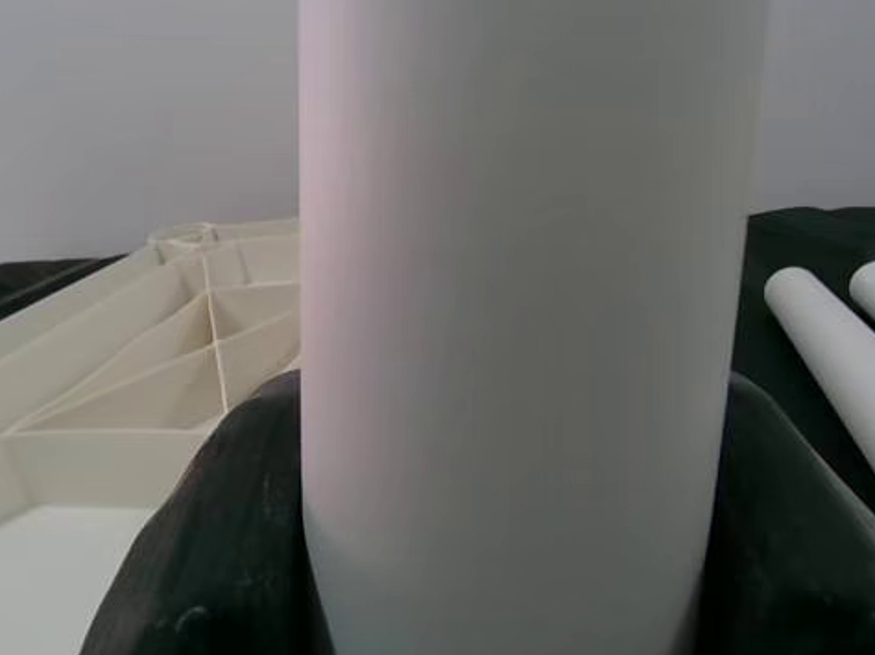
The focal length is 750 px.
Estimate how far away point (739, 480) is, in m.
0.062
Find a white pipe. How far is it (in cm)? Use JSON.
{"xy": [567, 154], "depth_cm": 5.3}
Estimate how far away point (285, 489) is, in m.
0.063
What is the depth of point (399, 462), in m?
0.056
